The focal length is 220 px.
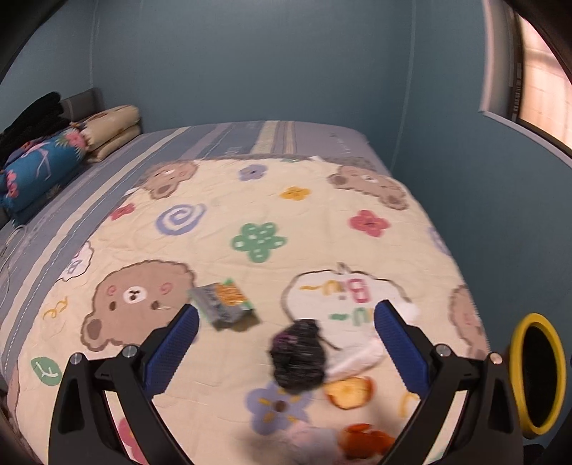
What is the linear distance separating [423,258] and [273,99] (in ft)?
4.647

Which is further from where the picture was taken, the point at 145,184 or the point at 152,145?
the point at 152,145

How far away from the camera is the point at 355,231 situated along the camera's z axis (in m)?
0.407

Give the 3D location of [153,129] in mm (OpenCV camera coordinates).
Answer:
(-1114, -955, 1426)

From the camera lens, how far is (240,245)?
0.381 meters

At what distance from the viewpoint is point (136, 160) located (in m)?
0.881

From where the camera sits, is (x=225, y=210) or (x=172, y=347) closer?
(x=172, y=347)

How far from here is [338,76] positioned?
1118 mm

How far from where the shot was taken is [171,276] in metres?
0.331

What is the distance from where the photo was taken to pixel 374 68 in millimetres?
1034

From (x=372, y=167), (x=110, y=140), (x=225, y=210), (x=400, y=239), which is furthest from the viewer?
(x=110, y=140)

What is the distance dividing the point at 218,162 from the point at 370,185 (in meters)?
0.447

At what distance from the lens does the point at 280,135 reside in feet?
3.456

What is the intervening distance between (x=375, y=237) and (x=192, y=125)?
1.604m

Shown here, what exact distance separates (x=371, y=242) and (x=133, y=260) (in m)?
0.454

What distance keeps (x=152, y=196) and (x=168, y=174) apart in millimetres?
114

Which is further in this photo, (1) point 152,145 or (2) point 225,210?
(1) point 152,145

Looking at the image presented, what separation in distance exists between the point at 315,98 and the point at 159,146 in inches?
41.08

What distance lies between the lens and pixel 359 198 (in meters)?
0.484

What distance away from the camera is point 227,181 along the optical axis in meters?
0.541

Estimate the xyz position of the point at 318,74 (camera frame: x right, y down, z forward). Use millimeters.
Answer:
(216, -1107, 1130)

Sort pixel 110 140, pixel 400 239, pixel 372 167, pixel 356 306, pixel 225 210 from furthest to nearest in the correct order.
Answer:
pixel 110 140, pixel 372 167, pixel 225 210, pixel 400 239, pixel 356 306

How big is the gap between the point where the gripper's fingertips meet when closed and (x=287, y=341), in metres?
0.118

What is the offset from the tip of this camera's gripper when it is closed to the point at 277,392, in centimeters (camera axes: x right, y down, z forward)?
(-1.0, 13.8, 8.1)

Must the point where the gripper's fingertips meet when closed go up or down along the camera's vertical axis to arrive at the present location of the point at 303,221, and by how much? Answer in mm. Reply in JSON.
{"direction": "up", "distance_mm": 77}

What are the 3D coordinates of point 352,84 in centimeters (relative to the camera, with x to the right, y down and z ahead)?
(44.3, -105.8, 114.3)

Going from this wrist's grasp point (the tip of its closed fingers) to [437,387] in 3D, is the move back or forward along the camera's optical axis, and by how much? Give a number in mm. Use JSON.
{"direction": "back", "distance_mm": 85}
